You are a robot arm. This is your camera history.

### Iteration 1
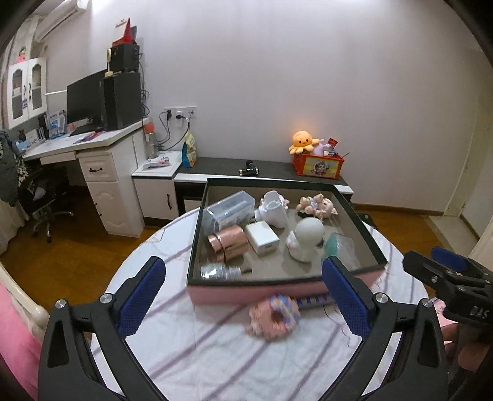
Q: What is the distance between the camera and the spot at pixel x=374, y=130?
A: 1.225 metres.
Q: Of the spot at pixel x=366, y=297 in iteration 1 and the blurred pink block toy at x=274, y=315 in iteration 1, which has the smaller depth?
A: The spot at pixel x=366, y=297 in iteration 1.

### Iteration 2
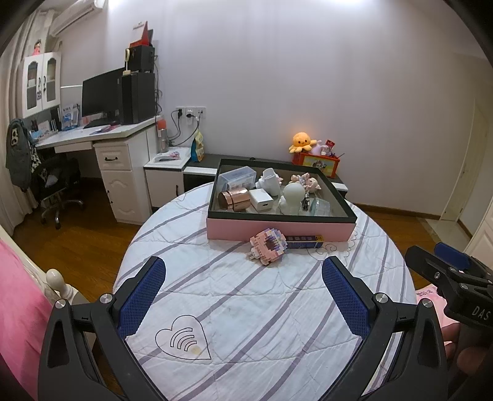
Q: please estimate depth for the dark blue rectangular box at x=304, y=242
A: 0.319 metres.
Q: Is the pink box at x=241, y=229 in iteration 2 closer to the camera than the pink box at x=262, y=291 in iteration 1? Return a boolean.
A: False
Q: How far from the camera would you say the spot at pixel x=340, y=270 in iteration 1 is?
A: 0.088 metres.
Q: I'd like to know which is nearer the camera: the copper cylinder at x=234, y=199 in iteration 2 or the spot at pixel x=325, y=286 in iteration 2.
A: The spot at pixel x=325, y=286 in iteration 2.
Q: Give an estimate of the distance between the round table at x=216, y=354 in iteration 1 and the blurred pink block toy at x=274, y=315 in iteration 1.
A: 0.084 metres.
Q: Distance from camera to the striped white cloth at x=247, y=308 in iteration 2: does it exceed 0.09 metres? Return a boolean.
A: True
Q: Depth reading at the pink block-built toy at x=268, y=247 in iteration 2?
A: 0.297 metres.
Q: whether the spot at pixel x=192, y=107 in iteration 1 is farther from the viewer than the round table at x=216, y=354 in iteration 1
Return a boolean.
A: True
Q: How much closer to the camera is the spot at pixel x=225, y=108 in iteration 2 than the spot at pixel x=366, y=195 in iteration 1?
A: 0.240 metres.
